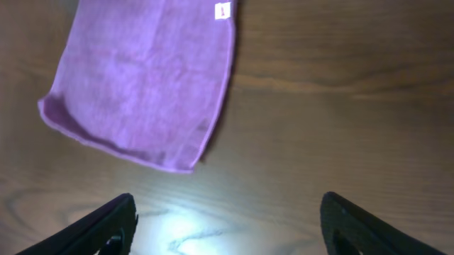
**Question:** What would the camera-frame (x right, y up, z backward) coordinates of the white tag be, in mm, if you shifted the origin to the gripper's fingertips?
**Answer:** (-3, 199, -243)

